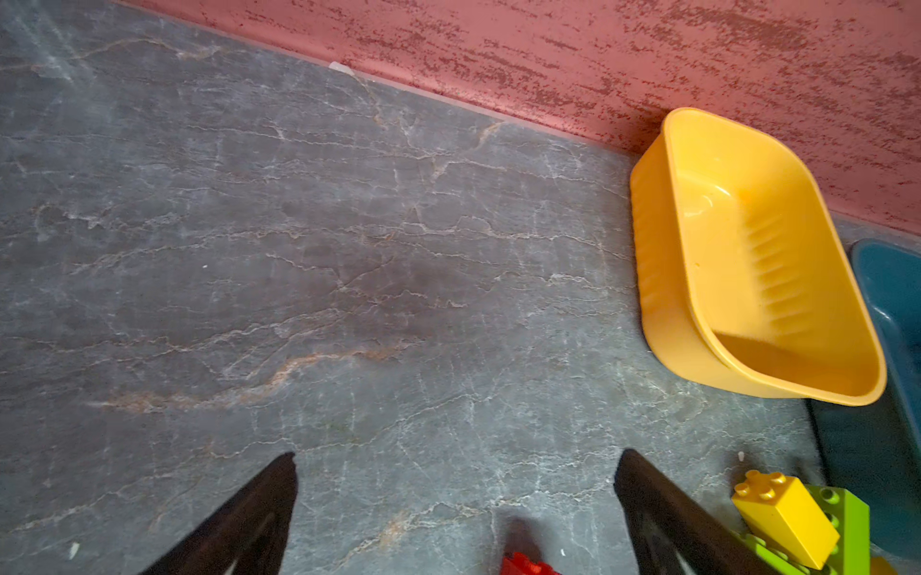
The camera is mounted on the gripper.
Operator: gripper to the lime green plastic brick located at (839,504) move?? left right up down fwd back
In meters, please.
Robot: 0.273 right; 0.145 down; 0.075 forward
